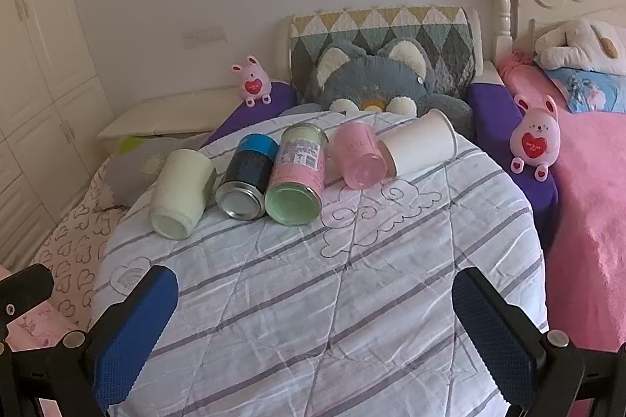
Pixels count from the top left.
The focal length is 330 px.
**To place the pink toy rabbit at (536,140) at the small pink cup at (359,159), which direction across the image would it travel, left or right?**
left

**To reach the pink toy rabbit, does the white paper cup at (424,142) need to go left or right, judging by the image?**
right

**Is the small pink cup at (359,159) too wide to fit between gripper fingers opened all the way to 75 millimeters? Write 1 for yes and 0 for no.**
0

